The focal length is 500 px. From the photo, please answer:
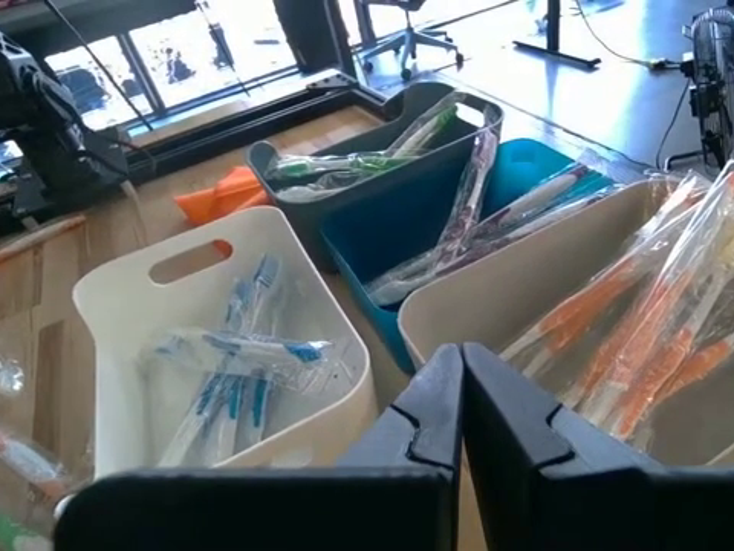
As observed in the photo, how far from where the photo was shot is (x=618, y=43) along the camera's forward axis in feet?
9.751

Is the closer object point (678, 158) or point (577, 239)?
point (577, 239)

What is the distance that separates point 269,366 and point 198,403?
0.189ft

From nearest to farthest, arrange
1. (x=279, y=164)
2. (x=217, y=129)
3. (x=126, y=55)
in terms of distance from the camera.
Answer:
(x=279, y=164) < (x=217, y=129) < (x=126, y=55)

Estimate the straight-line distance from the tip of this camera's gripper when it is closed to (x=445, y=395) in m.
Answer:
0.032

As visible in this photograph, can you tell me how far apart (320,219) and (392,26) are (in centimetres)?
361.8

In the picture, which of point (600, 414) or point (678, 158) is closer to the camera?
point (600, 414)

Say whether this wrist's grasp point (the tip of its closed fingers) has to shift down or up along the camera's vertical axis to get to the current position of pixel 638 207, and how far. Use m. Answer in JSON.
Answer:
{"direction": "up", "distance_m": 0.059}

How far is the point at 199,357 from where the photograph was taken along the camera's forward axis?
331mm

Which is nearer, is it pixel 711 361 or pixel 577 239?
pixel 711 361

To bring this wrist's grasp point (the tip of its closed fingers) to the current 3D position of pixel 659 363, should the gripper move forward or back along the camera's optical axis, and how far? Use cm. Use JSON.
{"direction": "forward", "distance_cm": 10.4}

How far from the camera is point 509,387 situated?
78 millimetres

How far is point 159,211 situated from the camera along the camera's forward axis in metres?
0.567

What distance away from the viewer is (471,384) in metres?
0.083

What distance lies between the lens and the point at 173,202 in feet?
1.895

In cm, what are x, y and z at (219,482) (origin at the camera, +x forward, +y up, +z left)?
(3.5, -1.4, 1.0)

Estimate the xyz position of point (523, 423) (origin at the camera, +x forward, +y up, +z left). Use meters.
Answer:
(0.066, -0.020, -0.022)

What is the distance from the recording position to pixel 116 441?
0.908ft

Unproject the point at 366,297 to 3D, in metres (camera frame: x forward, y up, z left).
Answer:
(0.284, -0.013, 0.000)

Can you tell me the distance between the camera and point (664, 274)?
8.55 inches

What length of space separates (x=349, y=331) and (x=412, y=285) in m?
0.104

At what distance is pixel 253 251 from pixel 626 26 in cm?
374.7

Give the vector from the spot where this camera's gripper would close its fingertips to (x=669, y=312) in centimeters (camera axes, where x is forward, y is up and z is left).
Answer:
(10.4, 0.1, -11.6)

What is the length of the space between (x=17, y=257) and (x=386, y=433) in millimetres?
609

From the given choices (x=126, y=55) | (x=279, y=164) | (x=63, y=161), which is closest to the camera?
(x=279, y=164)

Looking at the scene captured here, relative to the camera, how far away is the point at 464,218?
34.8cm

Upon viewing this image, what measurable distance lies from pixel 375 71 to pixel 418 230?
338.3 cm
